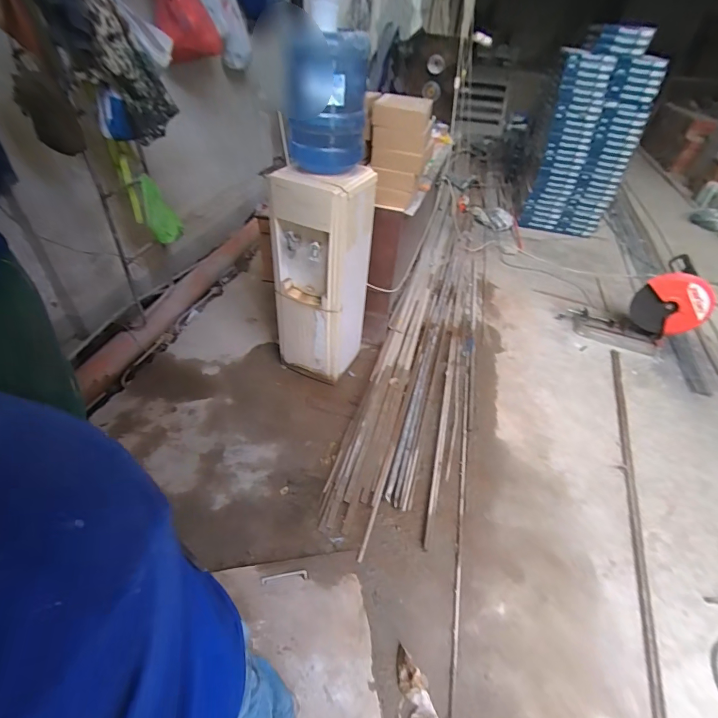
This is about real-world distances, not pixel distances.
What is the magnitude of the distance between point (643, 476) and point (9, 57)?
2763 mm

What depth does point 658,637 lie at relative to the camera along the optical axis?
47.67 inches

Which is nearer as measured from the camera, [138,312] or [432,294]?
[138,312]

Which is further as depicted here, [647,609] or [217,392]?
[217,392]

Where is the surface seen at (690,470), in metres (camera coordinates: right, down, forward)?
(1.439, 0.484, 1.676)

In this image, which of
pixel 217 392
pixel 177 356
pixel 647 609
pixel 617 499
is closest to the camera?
pixel 647 609

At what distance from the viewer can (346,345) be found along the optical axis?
192.9 centimetres

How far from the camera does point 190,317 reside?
7.446 feet

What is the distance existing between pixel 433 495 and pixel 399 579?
0.330 metres

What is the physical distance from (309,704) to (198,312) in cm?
194.3

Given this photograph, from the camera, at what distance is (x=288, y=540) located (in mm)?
1345

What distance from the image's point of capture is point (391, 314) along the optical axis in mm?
2253

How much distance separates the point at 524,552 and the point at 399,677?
0.594m

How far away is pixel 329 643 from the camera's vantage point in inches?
43.39

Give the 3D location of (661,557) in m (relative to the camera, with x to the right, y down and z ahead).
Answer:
(1.090, 0.714, 1.387)

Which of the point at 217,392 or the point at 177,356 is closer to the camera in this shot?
the point at 217,392

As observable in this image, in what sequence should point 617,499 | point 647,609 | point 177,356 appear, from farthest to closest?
point 177,356, point 617,499, point 647,609

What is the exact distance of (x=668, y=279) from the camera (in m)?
2.044

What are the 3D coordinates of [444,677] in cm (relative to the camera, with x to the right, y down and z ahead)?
(23.6, 88.2, 107.0)

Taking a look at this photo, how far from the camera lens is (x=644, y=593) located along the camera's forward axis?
129.8cm

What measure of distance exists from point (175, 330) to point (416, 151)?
5.269ft

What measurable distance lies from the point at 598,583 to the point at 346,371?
1.297 metres

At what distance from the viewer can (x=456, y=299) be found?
8.329 ft
